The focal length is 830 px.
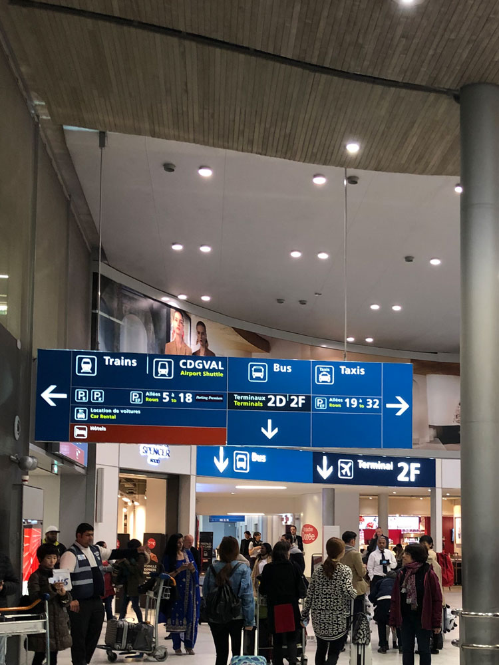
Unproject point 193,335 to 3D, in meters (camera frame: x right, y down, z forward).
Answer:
(-1.20, 0.06, 17.72)

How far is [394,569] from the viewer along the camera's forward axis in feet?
37.3

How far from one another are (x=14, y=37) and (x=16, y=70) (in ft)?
3.95

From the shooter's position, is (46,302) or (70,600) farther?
(46,302)

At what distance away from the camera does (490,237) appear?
642 centimetres

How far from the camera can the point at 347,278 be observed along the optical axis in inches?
607

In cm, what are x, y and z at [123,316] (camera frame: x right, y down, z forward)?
(-227, -29, 1490)

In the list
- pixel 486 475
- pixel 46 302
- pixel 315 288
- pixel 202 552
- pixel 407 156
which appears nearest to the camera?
pixel 486 475

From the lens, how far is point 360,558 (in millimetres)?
9305

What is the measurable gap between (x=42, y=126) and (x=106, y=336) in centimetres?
535

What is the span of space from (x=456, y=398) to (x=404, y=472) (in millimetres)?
2494

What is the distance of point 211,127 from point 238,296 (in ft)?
30.5

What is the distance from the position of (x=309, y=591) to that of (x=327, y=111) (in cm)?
417

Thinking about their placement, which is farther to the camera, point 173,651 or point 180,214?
point 180,214

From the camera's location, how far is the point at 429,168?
27.5ft

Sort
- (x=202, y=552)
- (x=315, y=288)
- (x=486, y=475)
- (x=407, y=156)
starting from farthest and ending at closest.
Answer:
(x=202, y=552), (x=315, y=288), (x=407, y=156), (x=486, y=475)

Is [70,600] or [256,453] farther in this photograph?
[256,453]

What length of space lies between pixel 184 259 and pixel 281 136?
674 cm

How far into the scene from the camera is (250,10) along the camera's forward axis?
580 cm

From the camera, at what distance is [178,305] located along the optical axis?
17203 mm

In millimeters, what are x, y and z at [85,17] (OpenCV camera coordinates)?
(-1227, -2357, 6199)

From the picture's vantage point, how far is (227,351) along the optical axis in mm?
18938

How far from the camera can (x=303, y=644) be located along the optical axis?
27.8 feet
